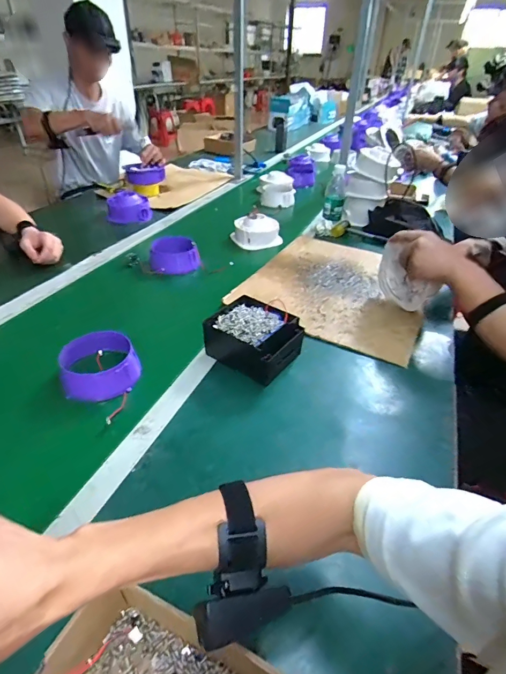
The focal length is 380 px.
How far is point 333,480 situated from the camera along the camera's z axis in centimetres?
31.5

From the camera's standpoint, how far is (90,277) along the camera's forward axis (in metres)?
0.913

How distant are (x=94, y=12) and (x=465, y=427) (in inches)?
75.86

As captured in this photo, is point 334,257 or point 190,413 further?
point 334,257

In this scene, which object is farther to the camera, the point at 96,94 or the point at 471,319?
the point at 96,94

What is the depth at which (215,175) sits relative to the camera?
5.532ft

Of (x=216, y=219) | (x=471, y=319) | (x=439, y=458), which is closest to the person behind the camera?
(x=439, y=458)

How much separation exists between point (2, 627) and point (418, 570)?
0.250m

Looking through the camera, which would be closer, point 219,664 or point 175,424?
point 219,664

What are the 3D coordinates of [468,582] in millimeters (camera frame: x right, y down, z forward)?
(127, 144, 221)

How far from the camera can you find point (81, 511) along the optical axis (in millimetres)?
445

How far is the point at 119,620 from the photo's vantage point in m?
0.358

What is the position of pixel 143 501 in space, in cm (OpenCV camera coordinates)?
(-13.8, 20.8, 47.5)

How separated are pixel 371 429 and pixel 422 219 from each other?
80.3 centimetres

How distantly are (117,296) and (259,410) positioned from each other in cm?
56.0

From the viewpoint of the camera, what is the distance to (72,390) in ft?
1.870

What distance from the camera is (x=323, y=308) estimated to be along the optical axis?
81.3 cm

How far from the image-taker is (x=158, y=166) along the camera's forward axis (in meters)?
1.415

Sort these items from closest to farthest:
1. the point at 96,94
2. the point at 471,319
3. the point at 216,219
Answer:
the point at 471,319, the point at 216,219, the point at 96,94

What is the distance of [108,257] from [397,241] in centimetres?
69.9

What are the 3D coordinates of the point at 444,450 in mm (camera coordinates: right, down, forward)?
(277, 164, 544)

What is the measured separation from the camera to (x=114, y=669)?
0.331 meters

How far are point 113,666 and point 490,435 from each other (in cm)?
91.6
